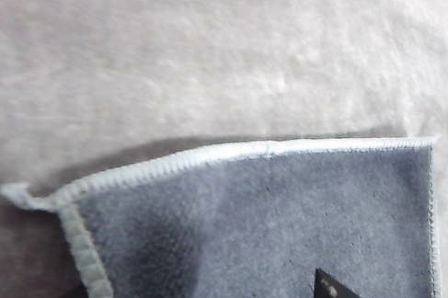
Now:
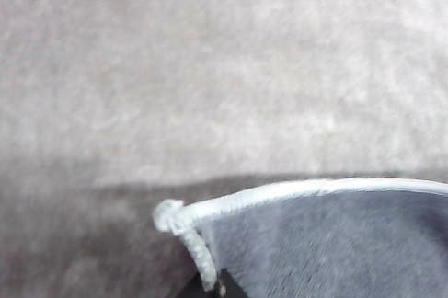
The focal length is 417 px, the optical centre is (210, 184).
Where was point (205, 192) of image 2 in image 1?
[140, 155]
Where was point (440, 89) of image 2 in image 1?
[395, 50]
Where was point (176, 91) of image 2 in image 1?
[106, 43]
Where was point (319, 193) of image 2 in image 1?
[267, 155]
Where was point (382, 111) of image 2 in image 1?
[335, 72]
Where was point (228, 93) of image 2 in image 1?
[167, 47]
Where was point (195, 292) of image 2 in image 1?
on the gripper
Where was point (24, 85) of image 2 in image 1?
out of view
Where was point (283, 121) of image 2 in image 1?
[230, 80]
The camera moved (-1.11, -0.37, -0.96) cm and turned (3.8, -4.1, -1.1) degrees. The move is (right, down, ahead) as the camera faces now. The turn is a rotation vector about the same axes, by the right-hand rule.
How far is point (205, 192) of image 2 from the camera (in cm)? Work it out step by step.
Match in image 1: (140, 155)
Lens distortion: small
Without the rotation = (140, 155) rotated by (-3.8, 4.1, 1.1) degrees = (171, 182)
Parallax in x = 171 - 205 = -34 px
Pixels from centre = 171 - 210 = -39 px
Depth = (focal length · move right - pixels from centre · move ahead) / parallax = (417 · (-1.11) - (-39) · (-0.96)) / (-34) = (-462.87 - 37.44) / (-34) = -500.31 / (-34) = 14.7 cm
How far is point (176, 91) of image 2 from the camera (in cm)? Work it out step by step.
Match in image 1: (106, 43)
Lens distortion: small
Without the rotation = (106, 43) rotated by (-3.8, 4.1, 1.1) degrees = (141, 73)
Parallax in x = 141 - 176 = -35 px
Pixels from centre = 141 - 210 = -69 px
Depth = (focal length · move right - pixels from centre · move ahead) / parallax = (417 · (-1.11) - (-69) · (-0.96)) / (-35) = (-462.87 - 66.24) / (-35) = -529.11 / (-35) = 15.1 cm
